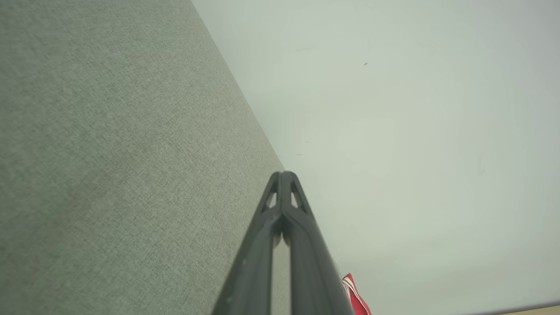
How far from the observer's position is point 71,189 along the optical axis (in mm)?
125

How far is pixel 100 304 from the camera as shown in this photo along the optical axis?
12.5 centimetres

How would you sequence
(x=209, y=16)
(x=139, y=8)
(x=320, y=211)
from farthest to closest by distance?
(x=320, y=211)
(x=209, y=16)
(x=139, y=8)

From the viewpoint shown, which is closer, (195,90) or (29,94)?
(29,94)

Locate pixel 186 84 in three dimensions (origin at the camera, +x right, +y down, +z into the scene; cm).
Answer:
(-9.8, -7.7, 23.7)

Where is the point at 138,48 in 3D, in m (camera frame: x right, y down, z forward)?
(-0.124, -0.095, 0.192)

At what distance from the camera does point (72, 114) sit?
13.4cm

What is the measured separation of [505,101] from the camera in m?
0.52

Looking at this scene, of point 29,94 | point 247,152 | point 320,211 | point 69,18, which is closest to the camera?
point 29,94

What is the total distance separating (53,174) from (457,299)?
52.27 inches

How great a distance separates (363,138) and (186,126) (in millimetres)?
523

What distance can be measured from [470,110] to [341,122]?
12.36 inches

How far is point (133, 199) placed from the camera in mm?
156

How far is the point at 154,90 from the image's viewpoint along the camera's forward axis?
19.5 centimetres

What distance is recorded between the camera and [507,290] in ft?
2.76

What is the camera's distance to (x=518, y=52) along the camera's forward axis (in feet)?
1.48

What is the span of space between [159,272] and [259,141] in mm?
236

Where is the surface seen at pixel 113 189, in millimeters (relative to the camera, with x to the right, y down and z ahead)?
(-109, 21, 145)

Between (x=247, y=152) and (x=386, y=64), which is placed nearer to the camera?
(x=247, y=152)

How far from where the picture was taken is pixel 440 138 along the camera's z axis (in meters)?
0.60

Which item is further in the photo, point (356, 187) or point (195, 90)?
point (356, 187)

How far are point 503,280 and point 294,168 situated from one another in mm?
941

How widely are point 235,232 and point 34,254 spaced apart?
0.16 meters
